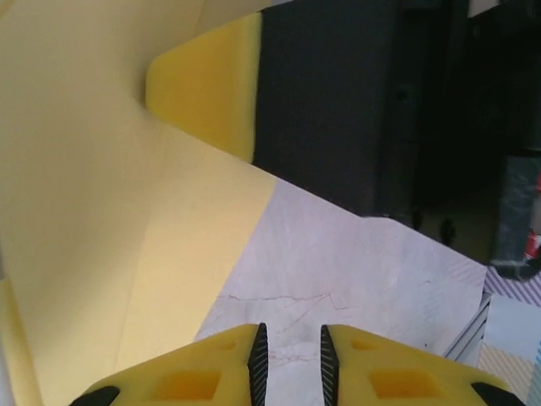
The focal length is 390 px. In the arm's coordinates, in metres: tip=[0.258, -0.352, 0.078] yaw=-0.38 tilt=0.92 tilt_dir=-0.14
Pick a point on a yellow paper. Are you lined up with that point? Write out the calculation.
Yellow paper: at (12, 337)
Spot straight below the gripper: (153, 276)
Error right in the image ≈ -0.040 m
Error up in the image ≈ -0.001 m
Image right, in the arm's axes = (cos(yaw), sin(yaw)) = (cos(-0.38), sin(-0.38)) = (0.929, -0.371)
Image up, in the arm's axes = (-sin(yaw), cos(yaw)) = (0.371, 0.929)
Move = error right · image right + error up · image up = -0.040 · (0.929, -0.371) + (-0.001) · (0.371, 0.929) = (-0.038, 0.014) m
Target = tip + move = (0.258, -0.352) + (-0.038, 0.014) = (0.220, -0.338) m
Length of the move = √((-0.038)² + 0.014²) = 0.040 m
Lined up (within 0.02 m)? 0.040 ≥ 0.02, so no
